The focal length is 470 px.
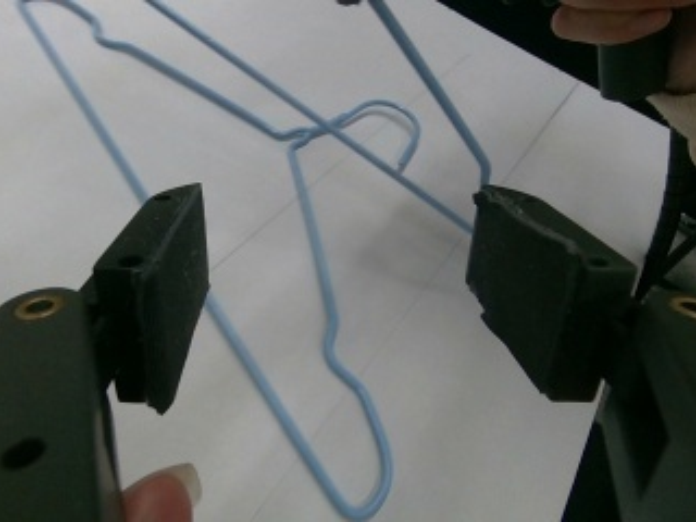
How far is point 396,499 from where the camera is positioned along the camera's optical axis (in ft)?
0.67

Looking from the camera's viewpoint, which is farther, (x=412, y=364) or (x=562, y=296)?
(x=412, y=364)

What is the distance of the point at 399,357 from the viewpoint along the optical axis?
243 mm

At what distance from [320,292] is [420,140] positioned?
158 millimetres

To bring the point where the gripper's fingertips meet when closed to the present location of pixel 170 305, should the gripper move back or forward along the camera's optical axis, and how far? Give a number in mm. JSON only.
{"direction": "back", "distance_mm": 24}

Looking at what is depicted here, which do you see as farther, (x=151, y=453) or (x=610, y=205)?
(x=610, y=205)

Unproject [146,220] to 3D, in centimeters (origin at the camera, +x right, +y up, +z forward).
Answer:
(-4.0, 0.8, 9.0)

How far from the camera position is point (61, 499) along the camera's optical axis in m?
0.04

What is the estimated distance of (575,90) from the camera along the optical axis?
17.79 inches

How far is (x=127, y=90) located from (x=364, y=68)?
183 millimetres

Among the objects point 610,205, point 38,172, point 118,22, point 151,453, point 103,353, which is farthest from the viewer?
point 610,205

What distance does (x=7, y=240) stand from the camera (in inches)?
8.47

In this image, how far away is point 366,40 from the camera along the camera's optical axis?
40.5cm

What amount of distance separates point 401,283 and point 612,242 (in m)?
0.17

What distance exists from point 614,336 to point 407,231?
0.21m

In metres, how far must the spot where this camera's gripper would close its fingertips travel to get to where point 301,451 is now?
0.13

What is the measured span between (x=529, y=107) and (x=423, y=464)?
1.053 ft

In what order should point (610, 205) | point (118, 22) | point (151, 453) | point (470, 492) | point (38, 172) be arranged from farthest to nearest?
1. point (610, 205)
2. point (118, 22)
3. point (38, 172)
4. point (470, 492)
5. point (151, 453)

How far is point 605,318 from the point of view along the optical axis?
8.4cm

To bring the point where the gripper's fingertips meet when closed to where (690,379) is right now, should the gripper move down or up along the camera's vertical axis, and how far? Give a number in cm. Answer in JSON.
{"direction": "down", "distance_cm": 2.0}

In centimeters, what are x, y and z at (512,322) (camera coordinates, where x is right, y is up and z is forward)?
(3.3, -1.3, 10.0)

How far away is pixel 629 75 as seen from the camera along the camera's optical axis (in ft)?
0.67

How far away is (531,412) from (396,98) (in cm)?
24.2

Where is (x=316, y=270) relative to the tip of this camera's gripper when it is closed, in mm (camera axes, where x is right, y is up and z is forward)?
(-13, -10, 151)

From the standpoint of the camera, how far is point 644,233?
36.1 centimetres

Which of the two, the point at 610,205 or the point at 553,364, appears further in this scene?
the point at 610,205

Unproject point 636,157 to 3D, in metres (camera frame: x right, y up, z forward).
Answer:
(0.241, 0.087, 0.416)
